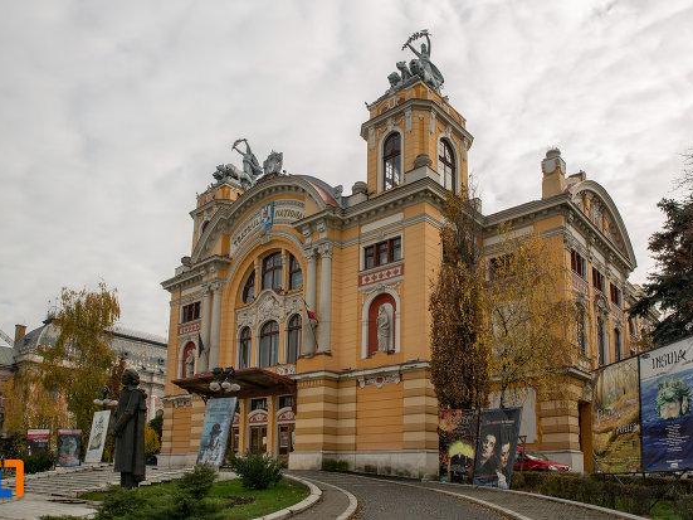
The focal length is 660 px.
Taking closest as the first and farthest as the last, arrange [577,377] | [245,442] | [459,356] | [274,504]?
1. [274,504]
2. [459,356]
3. [577,377]
4. [245,442]

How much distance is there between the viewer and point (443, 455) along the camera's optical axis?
2314 cm

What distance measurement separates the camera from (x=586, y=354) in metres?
29.7

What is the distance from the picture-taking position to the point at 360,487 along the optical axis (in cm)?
2032

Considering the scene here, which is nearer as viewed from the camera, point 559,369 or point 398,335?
point 559,369

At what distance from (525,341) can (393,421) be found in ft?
24.7

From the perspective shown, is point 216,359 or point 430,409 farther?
point 216,359

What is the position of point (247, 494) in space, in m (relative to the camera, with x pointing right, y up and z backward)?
(-2.76, -6.50, -18.53)

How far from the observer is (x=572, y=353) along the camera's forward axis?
24.7 m

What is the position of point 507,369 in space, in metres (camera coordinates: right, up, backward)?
(5.75, -3.91, -23.58)

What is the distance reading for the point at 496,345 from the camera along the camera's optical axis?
2390 cm

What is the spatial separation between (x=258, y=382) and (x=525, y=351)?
14.0 m

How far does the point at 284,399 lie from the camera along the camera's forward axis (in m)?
33.4

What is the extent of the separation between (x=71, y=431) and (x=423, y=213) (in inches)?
804

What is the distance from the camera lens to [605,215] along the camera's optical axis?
36252 millimetres

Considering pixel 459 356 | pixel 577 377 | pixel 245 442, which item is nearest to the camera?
pixel 459 356

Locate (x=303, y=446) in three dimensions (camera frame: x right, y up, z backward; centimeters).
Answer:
(-192, -837, -2993)

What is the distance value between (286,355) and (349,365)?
188 inches

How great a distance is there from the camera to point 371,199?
31.4 meters

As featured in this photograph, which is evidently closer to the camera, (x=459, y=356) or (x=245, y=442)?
(x=459, y=356)

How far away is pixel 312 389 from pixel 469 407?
9333 mm

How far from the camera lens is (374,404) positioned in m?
29.2

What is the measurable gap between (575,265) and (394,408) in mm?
10837
